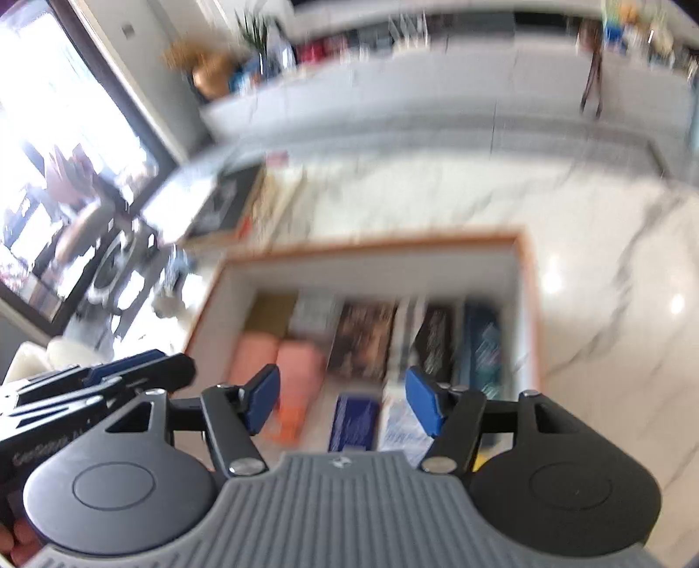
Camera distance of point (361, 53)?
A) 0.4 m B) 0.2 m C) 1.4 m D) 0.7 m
C
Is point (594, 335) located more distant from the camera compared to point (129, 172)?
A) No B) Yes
A
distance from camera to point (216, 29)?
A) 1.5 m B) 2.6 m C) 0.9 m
A
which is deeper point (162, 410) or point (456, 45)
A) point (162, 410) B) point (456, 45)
B
